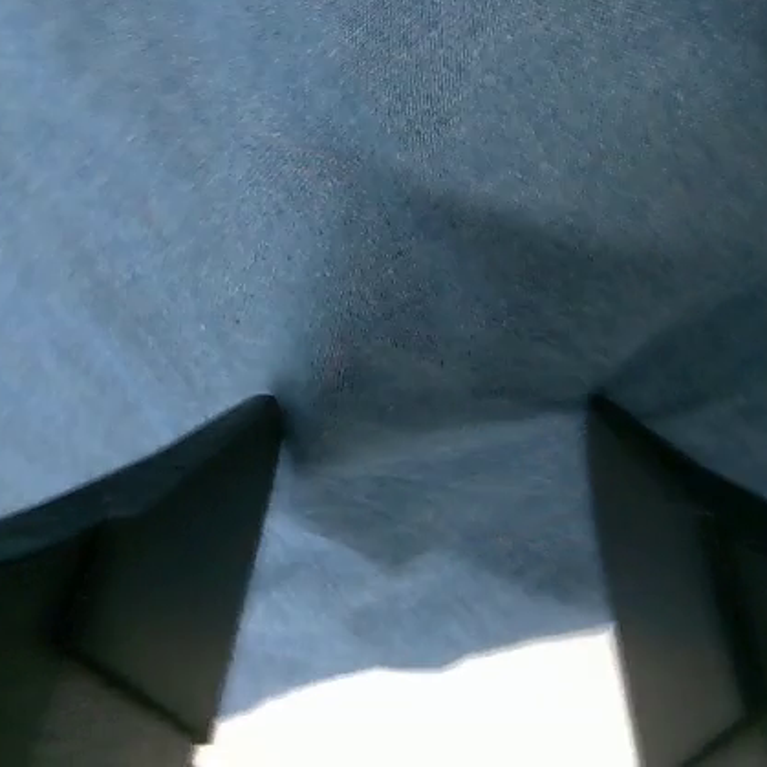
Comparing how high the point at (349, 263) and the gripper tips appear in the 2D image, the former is higher.
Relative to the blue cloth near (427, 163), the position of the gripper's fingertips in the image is lower.
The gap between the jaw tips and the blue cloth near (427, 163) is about 52 millimetres.
